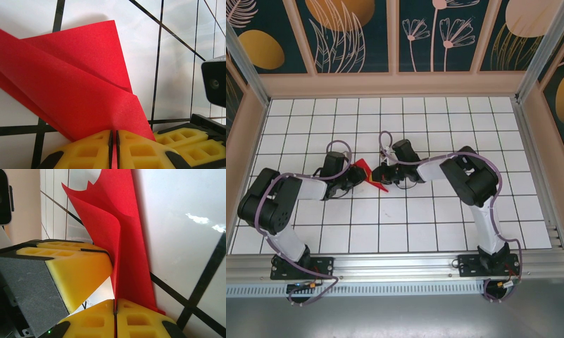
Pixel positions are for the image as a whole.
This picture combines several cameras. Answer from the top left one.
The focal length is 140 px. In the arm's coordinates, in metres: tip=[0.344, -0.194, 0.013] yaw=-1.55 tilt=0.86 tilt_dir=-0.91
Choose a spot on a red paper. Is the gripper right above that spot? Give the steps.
Red paper: pixel (77, 84)
Where the gripper would land: (108, 133)
Error right in the picture ≈ -0.026 m
Error up in the picture ≈ 0.034 m
Picture right, in the arm's axes = (cos(yaw), sin(yaw)) = (cos(-1.55), sin(-1.55)) = (0.021, -1.000)
Picture up, in the arm's axes = (-sin(yaw), cos(yaw)) = (1.000, 0.021)
Move = error right * picture right + error up * picture up = -0.026 * (0.021, -1.000) + 0.034 * (1.000, 0.021) = (0.033, 0.027) m
New position = tip + move = (0.344, -0.194) + (0.033, 0.027) = (0.377, -0.167) m
Distance to move = sqrt(0.033^2 + 0.027^2) = 0.043 m
Lined up (within 0.02 m)? 0.043 >= 0.02, so no
